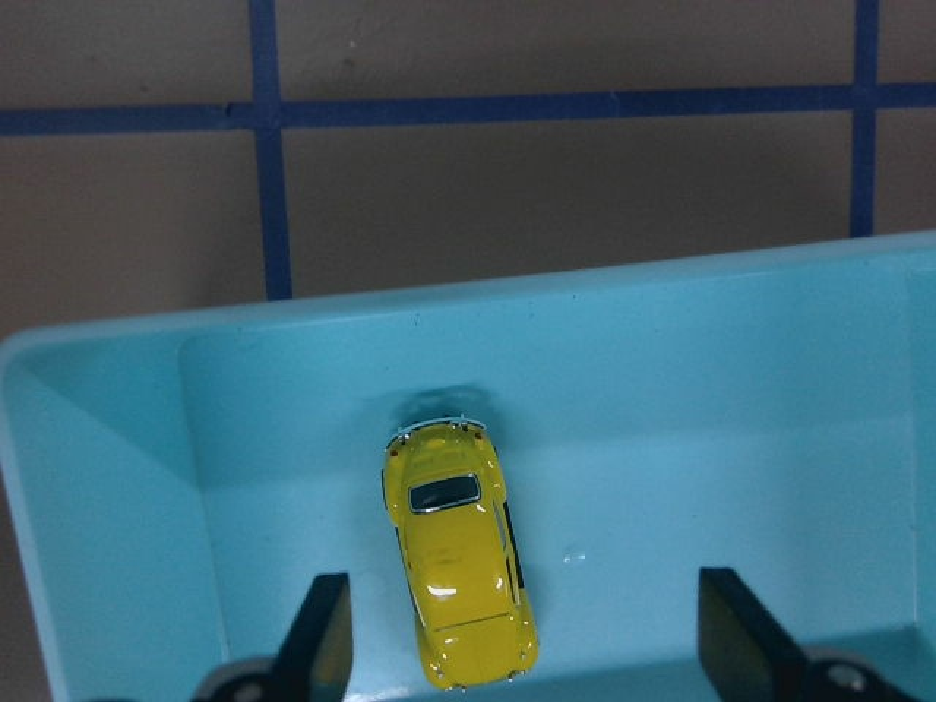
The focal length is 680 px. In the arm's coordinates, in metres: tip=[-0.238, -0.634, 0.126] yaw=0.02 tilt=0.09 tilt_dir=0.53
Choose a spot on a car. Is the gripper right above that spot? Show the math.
Car: pixel (443, 478)
Spot straight below the gripper: (486, 494)
Offset right in the picture ≈ -0.016 m
Offset up in the picture ≈ 0.006 m
Picture right, in the arm's axes = (cos(yaw), sin(yaw)) = (cos(0.02), sin(0.02)) = (1.000, 0.020)
Picture up, in the arm's axes = (-sin(yaw), cos(yaw)) = (-0.020, 1.000)
Move = offset right · picture right + offset up · picture up = -0.016 · (1.000, 0.020) + 0.006 · (-0.020, 1.000) = (-0.016, 0.006) m
New position = tip + move = (-0.238, -0.634) + (-0.016, 0.006) = (-0.254, -0.628) m
Distance to move = √((-0.016)² + 0.006²) = 0.017 m
Lined up (within 0.02 m)? 0.017 < 0.02, so yes
